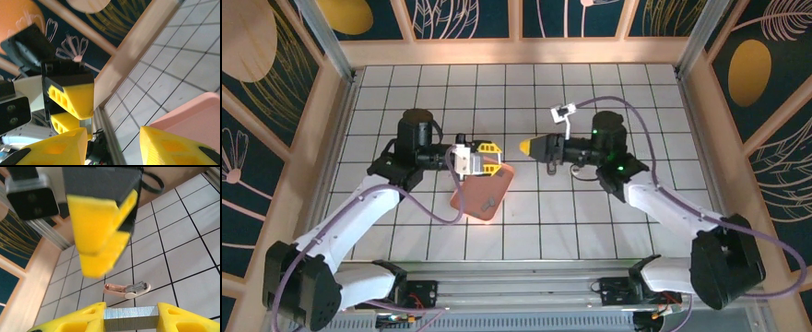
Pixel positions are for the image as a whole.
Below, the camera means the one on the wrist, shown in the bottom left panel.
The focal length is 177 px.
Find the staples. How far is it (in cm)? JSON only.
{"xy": [130, 317], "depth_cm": 8.3}
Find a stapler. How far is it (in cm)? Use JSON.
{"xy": [127, 288], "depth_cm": 43.3}
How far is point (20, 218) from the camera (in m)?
0.183
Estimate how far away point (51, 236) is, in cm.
84.6
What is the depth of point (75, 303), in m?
0.549
